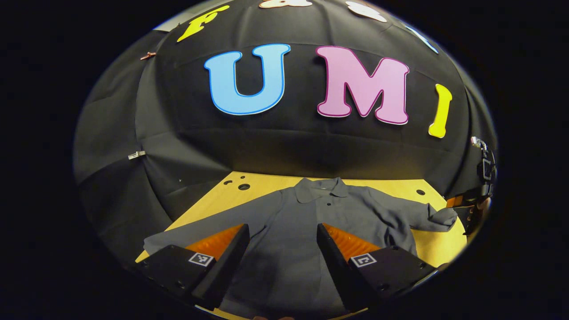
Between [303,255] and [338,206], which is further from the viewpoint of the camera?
[338,206]

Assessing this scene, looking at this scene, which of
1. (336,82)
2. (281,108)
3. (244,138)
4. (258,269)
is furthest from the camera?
(244,138)

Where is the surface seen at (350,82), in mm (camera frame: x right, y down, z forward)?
(215, -301, 354)

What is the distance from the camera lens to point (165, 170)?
0.56 meters

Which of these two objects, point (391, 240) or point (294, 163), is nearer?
point (391, 240)

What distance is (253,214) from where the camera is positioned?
41.8 cm

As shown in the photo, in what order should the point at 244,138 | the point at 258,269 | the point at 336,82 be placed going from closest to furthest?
the point at 258,269 → the point at 336,82 → the point at 244,138

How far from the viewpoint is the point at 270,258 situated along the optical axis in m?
0.27

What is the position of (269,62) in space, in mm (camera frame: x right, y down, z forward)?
(-50, -386, 362)

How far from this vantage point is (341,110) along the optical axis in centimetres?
42.3

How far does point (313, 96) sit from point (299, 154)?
26.1cm

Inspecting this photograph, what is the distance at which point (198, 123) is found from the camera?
1.784 ft

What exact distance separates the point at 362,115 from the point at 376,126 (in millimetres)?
78

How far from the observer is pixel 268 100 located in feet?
1.46

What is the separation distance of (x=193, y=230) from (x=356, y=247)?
1.424 feet

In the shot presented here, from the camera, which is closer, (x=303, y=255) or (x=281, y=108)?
(x=303, y=255)

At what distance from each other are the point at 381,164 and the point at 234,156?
0.68 m

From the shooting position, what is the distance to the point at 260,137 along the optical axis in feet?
1.81

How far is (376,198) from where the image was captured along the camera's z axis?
0.43 meters

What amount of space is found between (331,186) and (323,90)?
41.5cm

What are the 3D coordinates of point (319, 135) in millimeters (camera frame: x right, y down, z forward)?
(130, -118, 503)

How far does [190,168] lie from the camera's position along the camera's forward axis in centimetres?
63.9

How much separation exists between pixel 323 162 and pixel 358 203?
23.6 cm
